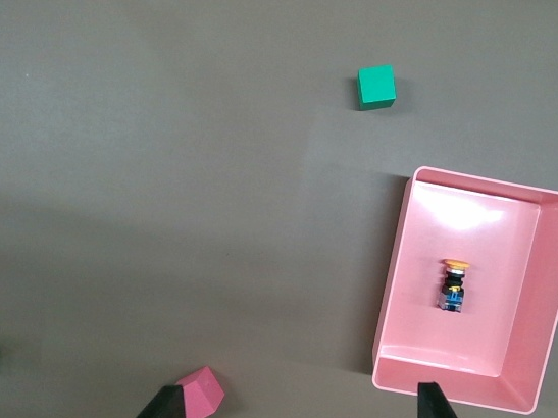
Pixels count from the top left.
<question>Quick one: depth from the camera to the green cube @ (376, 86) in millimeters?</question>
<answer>579 millimeters</answer>
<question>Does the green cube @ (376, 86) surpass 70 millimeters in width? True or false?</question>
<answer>false</answer>
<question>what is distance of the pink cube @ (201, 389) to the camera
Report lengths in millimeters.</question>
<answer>606 millimeters</answer>
